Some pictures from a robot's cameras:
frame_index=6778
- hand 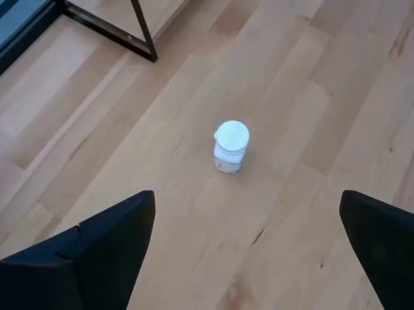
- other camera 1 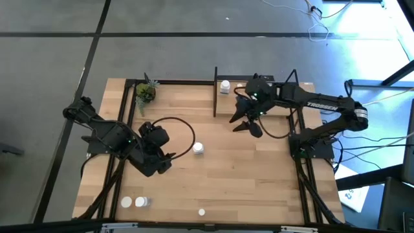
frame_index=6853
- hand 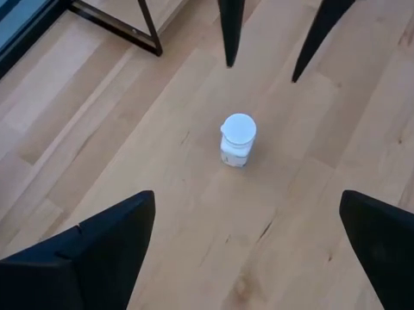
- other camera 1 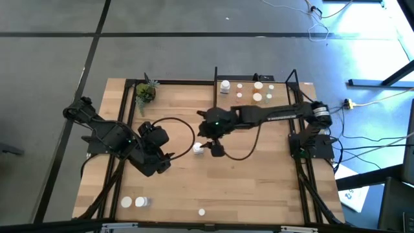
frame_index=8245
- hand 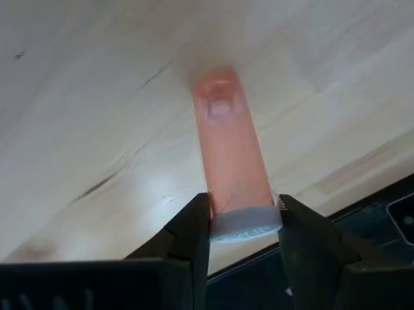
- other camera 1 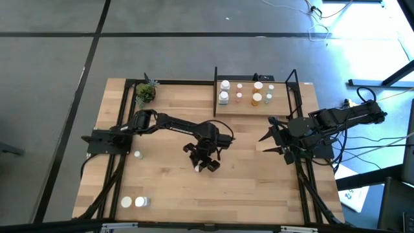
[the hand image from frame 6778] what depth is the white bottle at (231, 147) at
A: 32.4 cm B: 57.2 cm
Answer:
A: 32.4 cm
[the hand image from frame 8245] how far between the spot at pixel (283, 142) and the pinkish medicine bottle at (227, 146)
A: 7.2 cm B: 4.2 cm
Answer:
A: 7.2 cm
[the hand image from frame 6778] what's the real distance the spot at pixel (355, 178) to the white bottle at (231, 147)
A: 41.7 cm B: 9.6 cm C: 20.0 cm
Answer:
C: 20.0 cm
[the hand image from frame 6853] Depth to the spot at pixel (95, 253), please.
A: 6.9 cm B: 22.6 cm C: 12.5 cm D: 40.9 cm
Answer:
A: 6.9 cm
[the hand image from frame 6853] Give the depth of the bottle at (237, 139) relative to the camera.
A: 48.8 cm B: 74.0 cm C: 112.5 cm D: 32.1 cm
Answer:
D: 32.1 cm
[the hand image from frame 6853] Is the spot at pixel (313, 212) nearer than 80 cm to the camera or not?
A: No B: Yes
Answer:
B: Yes
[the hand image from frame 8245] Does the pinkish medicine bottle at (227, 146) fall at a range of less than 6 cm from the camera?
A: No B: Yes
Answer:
A: No
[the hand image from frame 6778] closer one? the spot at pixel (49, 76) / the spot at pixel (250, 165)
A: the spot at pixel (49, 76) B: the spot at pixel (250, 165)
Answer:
B: the spot at pixel (250, 165)
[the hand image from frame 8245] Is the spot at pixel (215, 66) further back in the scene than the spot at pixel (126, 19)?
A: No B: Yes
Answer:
B: Yes
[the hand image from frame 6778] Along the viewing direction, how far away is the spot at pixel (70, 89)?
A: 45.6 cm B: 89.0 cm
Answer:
A: 45.6 cm
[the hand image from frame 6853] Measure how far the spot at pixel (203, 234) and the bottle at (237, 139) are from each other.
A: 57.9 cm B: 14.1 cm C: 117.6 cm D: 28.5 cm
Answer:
B: 14.1 cm
